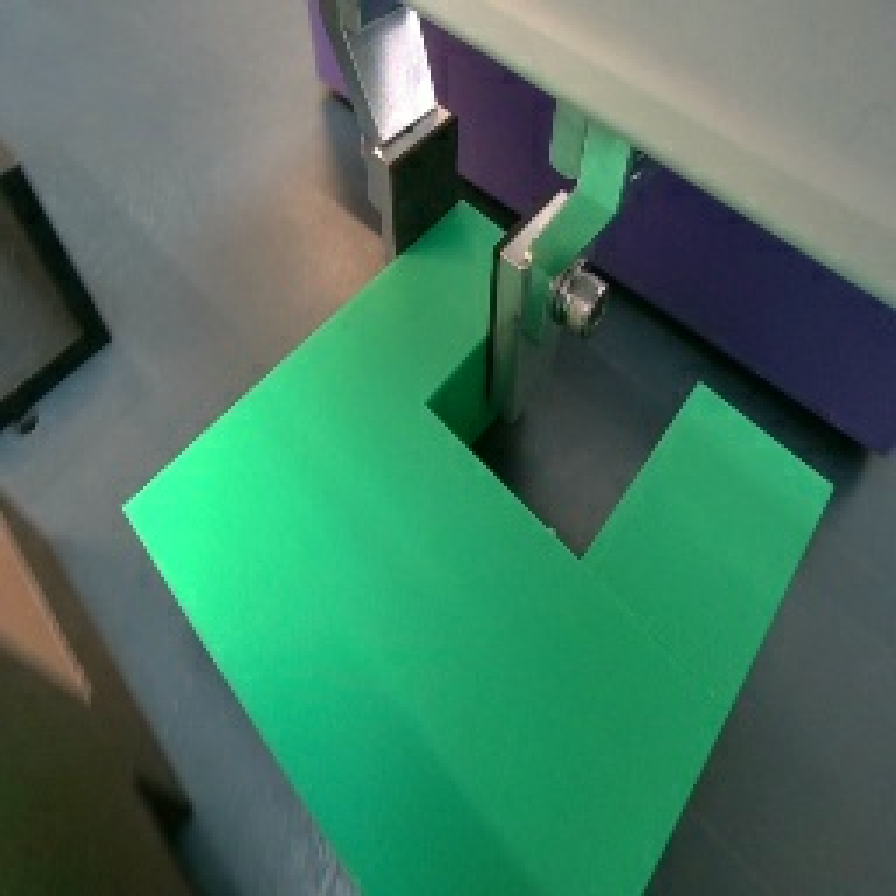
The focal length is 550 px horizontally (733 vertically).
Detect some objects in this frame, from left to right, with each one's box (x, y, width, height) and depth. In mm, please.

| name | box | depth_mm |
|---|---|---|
| black open box | [0, 147, 108, 283] | 171 |
| purple block | [308, 0, 588, 452] | 146 |

